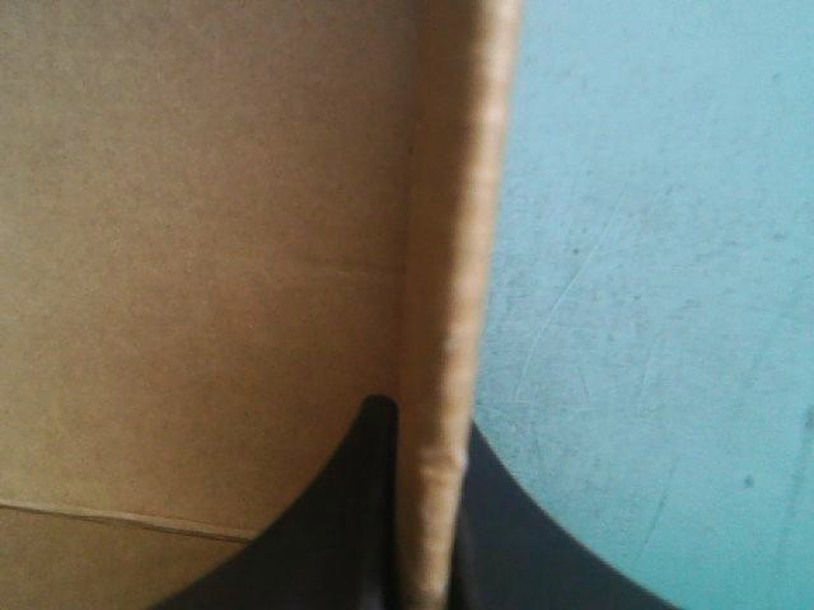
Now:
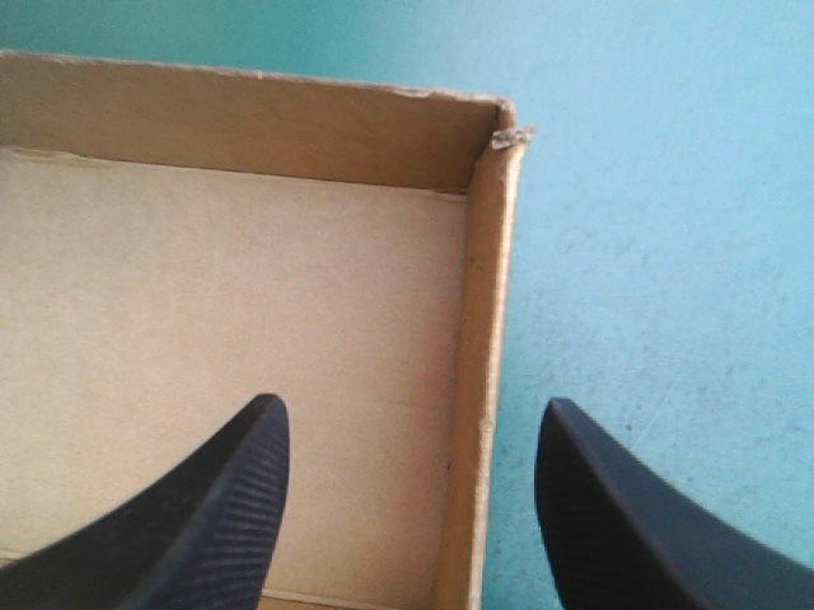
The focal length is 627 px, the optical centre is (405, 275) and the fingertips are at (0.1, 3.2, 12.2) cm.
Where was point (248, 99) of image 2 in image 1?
out of view
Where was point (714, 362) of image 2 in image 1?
[654, 184]
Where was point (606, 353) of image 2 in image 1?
[551, 180]
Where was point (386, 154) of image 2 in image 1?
out of view
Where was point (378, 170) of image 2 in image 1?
out of view
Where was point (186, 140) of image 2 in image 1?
out of view
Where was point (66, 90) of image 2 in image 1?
out of view
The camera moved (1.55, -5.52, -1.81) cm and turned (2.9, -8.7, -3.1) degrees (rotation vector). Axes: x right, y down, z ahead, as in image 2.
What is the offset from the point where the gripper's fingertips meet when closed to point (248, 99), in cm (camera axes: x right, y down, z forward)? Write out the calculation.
In image 1: out of view, so can't triangulate
Depth by eye ≈ 19.9 cm
Right of the camera = (x - centre x) · depth / focal length = (248 - 405) · 19.9 / 627 = -5.0 cm
Down from the camera = (y - centre y) · depth / focal length = (99 - 275) · 19.9 / 627 = -5.6 cm
From the fingertips = (right, down, depth) - fingertips = (-5.0, -5.6, 19.9) - (0.1, 3.2, 12.2) = (-5.1, -8.8, 7.7) cm
Between the fingers? no
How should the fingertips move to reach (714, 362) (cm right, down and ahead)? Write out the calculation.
In image 1: (654, 184)
Lens distortion: small
Without the rotation = (654, 184) rotated by (-2.9, 8.7, 3.1) degrees = (775, 228)
Disparity in y = 228 - 362 = -134 px
Pixels from centre = 228 - 275 = -47 px
Depth = (focal length · move down - pixels from centre · move ahead) / disparity = (627 · (-5.52) - (-47) · (-1.81)) / (-134) = (-3461.04 - 85.07) / (-134) = -3546.11 / (-134) = 26.5 cm
Right of the camera ≈ 12.9 cm
Down from the camera ≈ 3.7 cm
From the fingertips = (right, down, depth) - fingertips = (12.9, 3.7, 26.5) - (0.1, 3.2, 12.2) = (12.8, 0.5, 14.3) cm
Between the fingers? no
